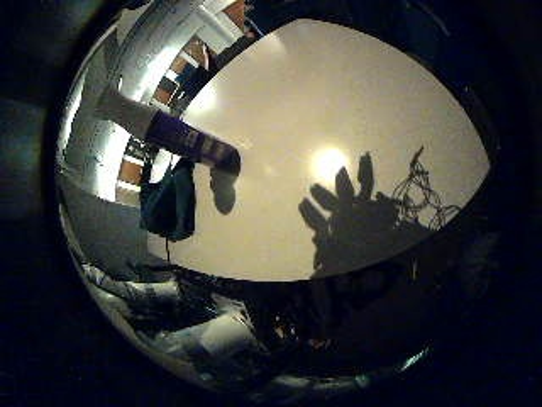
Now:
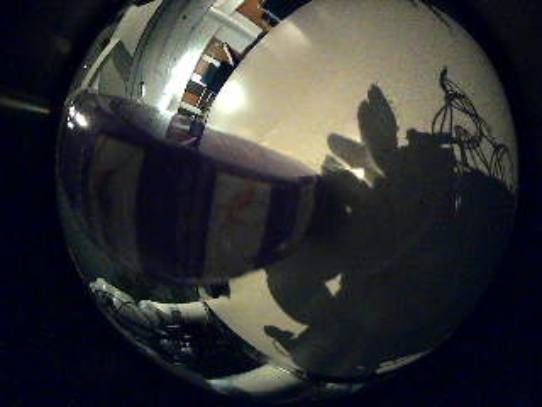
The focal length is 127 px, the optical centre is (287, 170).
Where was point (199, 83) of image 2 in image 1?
[172, 81]
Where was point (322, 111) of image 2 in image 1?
[241, 125]
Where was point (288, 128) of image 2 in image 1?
[229, 131]
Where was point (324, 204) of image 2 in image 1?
[234, 157]
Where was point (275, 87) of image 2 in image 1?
[228, 109]
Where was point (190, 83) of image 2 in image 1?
[163, 80]
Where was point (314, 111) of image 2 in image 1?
[238, 124]
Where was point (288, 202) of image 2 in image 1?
[216, 144]
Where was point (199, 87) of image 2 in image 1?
[171, 84]
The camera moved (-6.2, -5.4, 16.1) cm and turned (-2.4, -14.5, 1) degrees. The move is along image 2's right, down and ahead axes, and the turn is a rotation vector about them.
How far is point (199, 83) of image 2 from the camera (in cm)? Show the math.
Match in image 1: (172, 81)
Lens distortion: too large to triangulate
Depth by eye ≈ 328.1 cm
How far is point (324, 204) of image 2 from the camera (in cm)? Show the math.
Match in image 1: (234, 157)
Lens distortion: small
With the camera's turn undone = (234, 157) rotated by (2.4, 14.5, -1) degrees = (268, 153)
Shift in x = 268 − 324 = -56 px
Pixels from centre = 268 − 287 = -19 px
Depth = (focal length × move right − pixels from centre × move ahead) ÷ shift = (127 × (-6.2) − (-19) × 16.1) ÷ (-56) = (-787.4 − (-305.9)) ÷ (-56) = -481.5 ÷ (-56) = 8.6 cm
